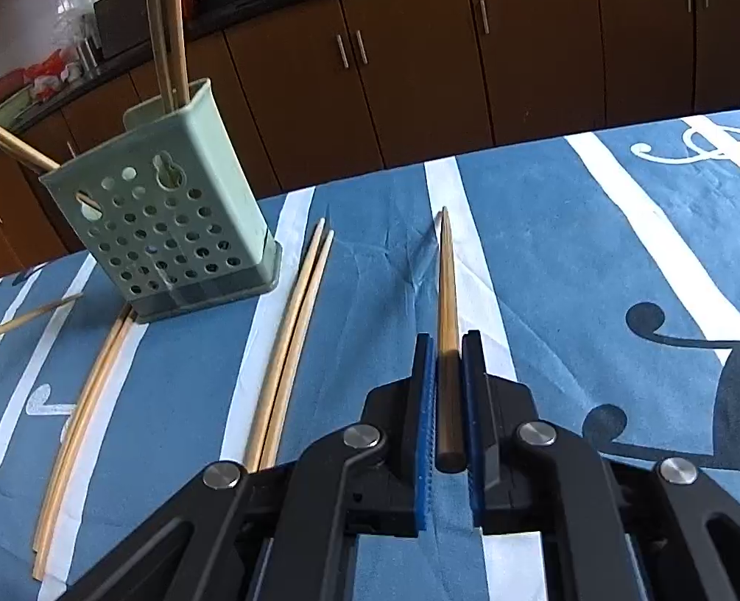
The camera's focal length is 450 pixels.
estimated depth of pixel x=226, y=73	124.9 centimeters
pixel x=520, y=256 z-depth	27.2 centimeters
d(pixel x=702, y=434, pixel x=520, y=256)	15.7 centimeters
